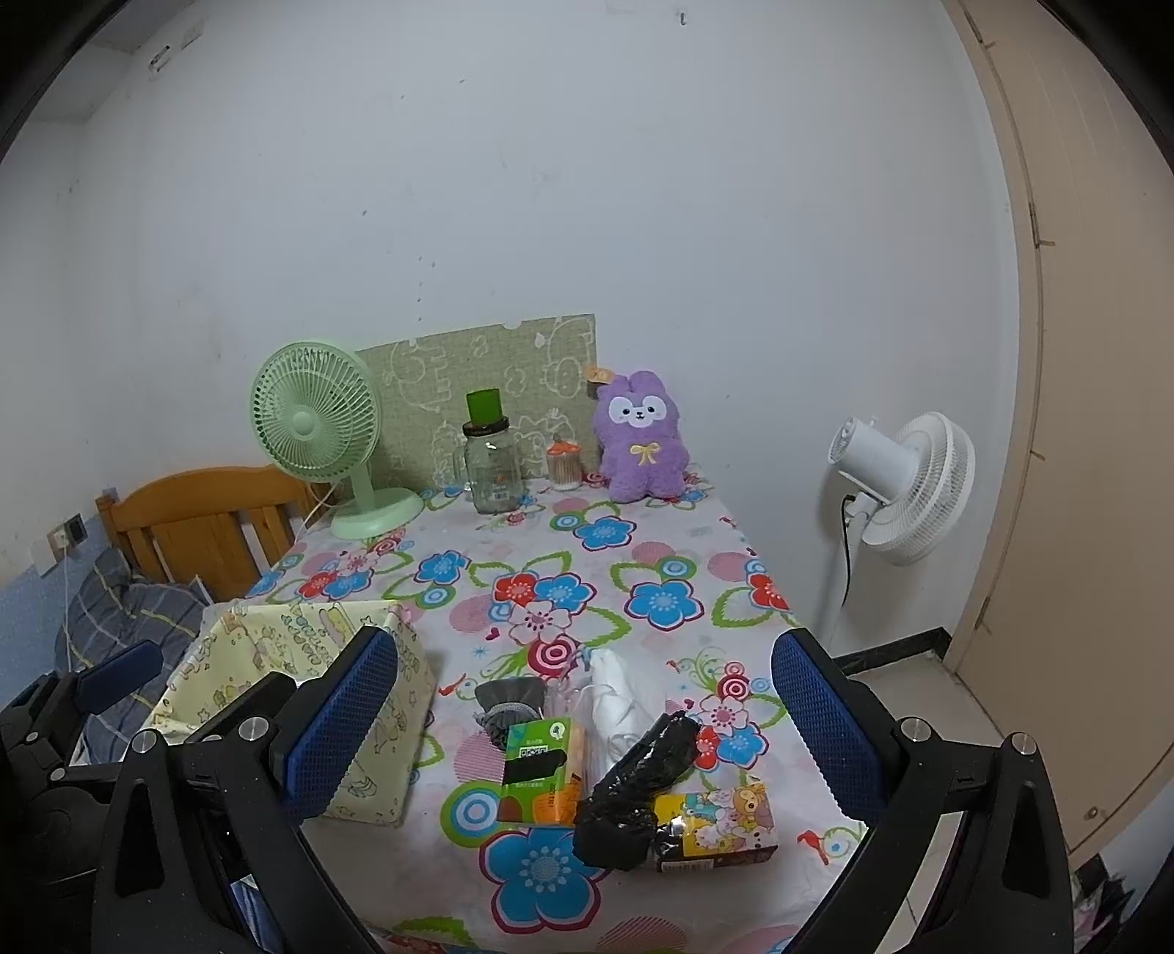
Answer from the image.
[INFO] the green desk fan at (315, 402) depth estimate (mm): 536
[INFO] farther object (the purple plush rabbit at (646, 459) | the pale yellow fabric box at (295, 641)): purple plush rabbit
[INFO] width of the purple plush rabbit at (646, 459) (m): 0.126
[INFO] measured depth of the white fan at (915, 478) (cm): 61.8
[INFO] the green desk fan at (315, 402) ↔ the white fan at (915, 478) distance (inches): 37.2
